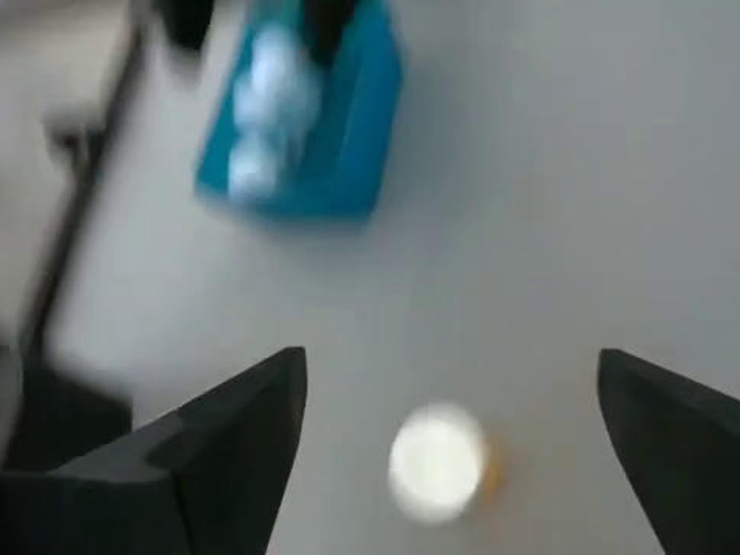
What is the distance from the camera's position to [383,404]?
30.9 cm

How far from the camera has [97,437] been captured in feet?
1.183

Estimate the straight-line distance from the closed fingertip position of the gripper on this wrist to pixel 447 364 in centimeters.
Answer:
19.8

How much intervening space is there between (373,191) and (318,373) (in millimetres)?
130

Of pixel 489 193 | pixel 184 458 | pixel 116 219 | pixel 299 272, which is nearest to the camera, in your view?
pixel 184 458

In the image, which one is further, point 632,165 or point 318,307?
point 318,307

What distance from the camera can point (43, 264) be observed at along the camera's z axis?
1.625ft

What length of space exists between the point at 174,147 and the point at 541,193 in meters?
0.347

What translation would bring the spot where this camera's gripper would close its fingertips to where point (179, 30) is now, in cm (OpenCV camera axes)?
(-8.1, -10.1, 6.1)

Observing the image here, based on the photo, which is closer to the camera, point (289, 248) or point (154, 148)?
point (289, 248)

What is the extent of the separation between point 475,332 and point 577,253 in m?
0.077

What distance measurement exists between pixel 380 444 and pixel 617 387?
0.741ft

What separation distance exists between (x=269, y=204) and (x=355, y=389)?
5.52 inches

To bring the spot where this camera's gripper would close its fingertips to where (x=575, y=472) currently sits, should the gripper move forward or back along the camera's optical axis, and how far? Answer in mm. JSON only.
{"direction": "forward", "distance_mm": 143}

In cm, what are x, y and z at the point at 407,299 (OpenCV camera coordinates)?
(2.5, 1.5, 32.8)

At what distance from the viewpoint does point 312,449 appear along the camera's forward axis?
1.046 feet

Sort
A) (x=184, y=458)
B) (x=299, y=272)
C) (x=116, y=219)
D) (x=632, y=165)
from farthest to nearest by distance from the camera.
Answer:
1. (x=116, y=219)
2. (x=299, y=272)
3. (x=632, y=165)
4. (x=184, y=458)

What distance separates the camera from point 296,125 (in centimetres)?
36.2

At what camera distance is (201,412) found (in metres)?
0.076

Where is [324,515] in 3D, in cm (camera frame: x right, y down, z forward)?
(-2.7, 14.3, 30.0)

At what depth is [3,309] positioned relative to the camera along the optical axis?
0.507 metres

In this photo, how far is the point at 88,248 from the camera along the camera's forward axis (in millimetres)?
487

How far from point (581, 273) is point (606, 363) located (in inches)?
7.86

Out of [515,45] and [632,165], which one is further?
[515,45]

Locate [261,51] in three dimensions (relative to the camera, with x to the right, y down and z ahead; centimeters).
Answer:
(-7.5, -15.7, 35.5)

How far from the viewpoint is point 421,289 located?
0.326m

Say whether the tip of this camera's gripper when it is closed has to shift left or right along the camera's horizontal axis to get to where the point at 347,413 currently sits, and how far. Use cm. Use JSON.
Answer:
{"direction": "left", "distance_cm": 3.2}
